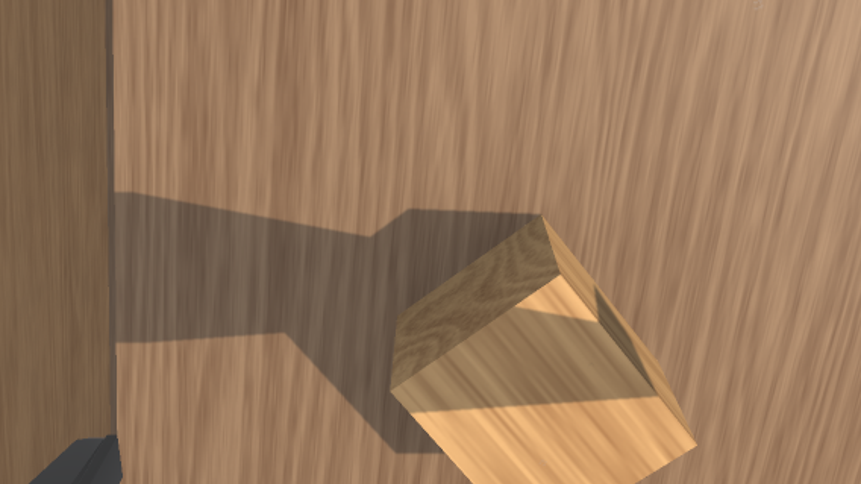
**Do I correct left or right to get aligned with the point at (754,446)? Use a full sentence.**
Relative to the end effector, the point at (754,446) falls on the right.

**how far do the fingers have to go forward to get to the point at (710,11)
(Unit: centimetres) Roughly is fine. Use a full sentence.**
Along the gripper's pointing direction, the point at (710,11) lies ahead of the fingertips by 4 cm.

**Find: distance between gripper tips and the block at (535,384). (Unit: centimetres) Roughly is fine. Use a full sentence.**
The block at (535,384) lies roughly 2 cm from the fingertips.

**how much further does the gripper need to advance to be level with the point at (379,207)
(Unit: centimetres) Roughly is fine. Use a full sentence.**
Moving straight along its axis, the tool tip reaches the level of the point at (379,207) after 4 cm.

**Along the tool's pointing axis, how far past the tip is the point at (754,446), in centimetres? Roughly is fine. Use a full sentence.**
The gripper's remaining advance to be level with the point at (754,446) is 4 cm.

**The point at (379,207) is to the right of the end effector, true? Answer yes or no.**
No.

